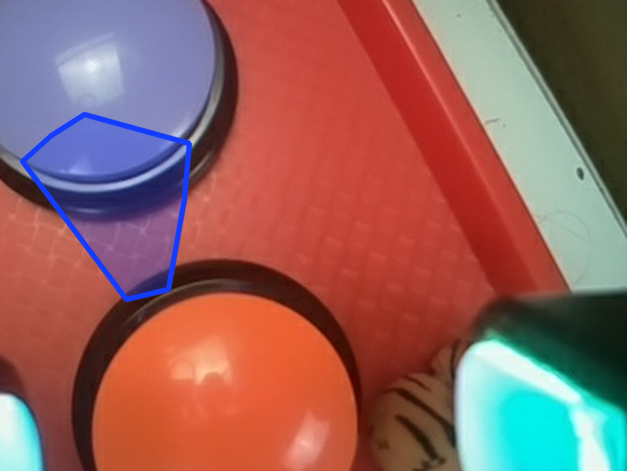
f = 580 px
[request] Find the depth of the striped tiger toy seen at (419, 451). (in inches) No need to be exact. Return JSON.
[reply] {"answer_in": 7}
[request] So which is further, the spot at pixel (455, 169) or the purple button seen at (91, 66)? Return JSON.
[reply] {"answer": "spot at pixel (455, 169)"}
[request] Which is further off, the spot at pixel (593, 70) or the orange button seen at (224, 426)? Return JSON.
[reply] {"answer": "spot at pixel (593, 70)"}
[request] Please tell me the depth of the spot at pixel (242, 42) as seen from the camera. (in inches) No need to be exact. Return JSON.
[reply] {"answer_in": 8}
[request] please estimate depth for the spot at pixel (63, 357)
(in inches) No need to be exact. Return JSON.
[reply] {"answer_in": 7}
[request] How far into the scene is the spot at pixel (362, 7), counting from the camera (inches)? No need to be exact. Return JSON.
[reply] {"answer_in": 8}
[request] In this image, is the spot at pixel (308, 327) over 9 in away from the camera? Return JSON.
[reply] {"answer": false}
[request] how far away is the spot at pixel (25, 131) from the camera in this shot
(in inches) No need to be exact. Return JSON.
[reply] {"answer_in": 6}
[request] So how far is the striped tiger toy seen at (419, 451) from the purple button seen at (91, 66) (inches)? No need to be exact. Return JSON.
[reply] {"answer_in": 6}
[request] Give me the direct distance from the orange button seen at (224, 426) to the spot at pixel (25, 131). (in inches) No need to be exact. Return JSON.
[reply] {"answer_in": 4}
